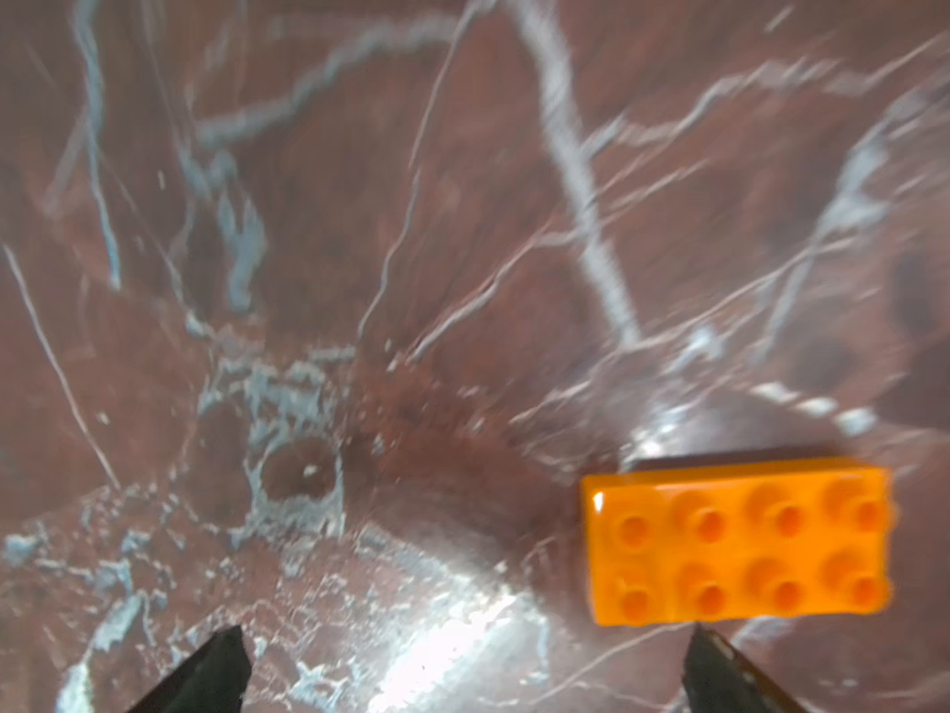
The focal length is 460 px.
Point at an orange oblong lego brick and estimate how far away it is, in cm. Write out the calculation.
Position in the image: (713, 543)
Opposite edges: (587, 549), (888, 533)
Span in pixels = √((888 - 587)² + (549 - 533)²) = 301 px
Real span ≈ 6.4 cm
Distance from the camera = focal length · real span / span in pixels = 460 · 6.4 / 301 = 9.8 cm
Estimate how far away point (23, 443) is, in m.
0.12
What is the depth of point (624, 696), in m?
0.12
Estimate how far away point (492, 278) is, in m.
0.11
